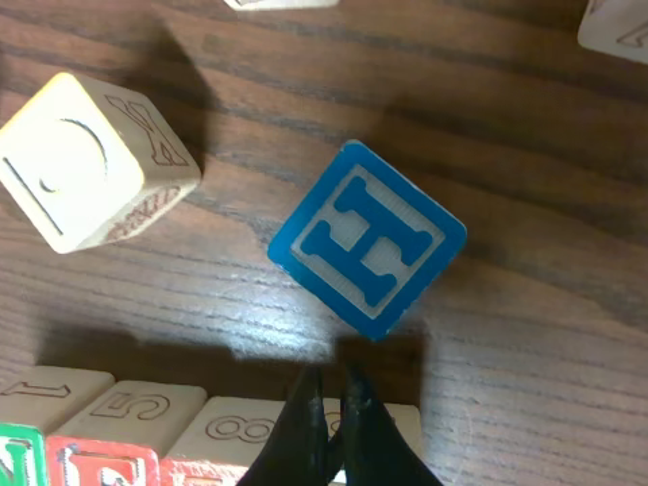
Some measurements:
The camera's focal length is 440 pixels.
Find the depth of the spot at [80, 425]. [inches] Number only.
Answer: 4.3
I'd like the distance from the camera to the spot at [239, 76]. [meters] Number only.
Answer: 0.116
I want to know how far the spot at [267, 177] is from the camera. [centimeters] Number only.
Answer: 11.9
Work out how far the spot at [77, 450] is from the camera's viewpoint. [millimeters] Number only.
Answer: 105
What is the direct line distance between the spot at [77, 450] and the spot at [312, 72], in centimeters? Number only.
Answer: 11.1
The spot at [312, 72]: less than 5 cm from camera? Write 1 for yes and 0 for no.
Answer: 0
